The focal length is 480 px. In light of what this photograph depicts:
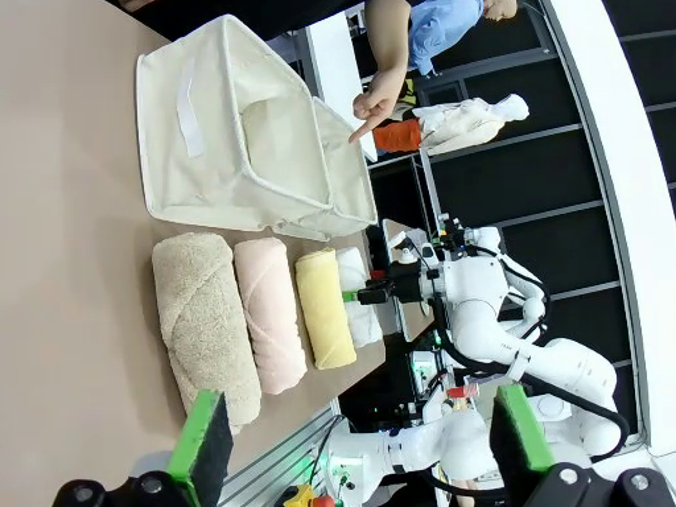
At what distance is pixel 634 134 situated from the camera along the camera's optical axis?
11.507 feet

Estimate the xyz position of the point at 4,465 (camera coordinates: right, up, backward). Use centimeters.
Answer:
(-25.2, -15.6, -27.3)

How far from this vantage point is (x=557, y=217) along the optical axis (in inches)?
154.42

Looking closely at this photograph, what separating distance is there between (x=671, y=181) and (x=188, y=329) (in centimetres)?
429.8

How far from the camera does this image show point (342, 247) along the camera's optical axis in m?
1.162

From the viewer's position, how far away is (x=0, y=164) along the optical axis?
1.088 ft

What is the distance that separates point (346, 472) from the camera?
1091 mm

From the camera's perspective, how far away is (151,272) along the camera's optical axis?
0.502 m

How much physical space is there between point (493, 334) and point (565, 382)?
0.620 feet

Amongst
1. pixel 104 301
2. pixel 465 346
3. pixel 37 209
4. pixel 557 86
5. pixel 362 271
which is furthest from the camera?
pixel 557 86

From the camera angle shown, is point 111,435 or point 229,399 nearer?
point 111,435

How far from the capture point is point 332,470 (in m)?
1.086

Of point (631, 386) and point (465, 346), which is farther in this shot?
point (631, 386)

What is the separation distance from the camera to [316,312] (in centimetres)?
84.1

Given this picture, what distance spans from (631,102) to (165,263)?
4303 mm

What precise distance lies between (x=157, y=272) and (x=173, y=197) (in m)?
0.092

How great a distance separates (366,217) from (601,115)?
3.561 meters

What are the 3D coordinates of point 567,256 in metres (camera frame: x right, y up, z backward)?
(2.009, -0.020, -3.897)

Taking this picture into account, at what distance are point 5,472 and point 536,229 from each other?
4234 millimetres

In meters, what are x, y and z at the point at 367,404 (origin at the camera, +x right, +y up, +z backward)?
(0.126, -0.654, -2.008)

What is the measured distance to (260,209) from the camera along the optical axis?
0.636 m

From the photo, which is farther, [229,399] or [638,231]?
[638,231]

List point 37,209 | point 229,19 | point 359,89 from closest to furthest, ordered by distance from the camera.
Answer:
point 37,209 → point 229,19 → point 359,89
